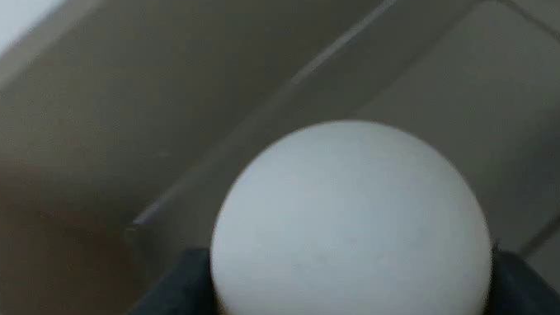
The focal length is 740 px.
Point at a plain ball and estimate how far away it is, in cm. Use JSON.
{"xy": [350, 249], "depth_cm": 9.9}
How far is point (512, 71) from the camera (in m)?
0.328
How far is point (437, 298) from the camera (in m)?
0.099
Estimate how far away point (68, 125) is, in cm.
30.2
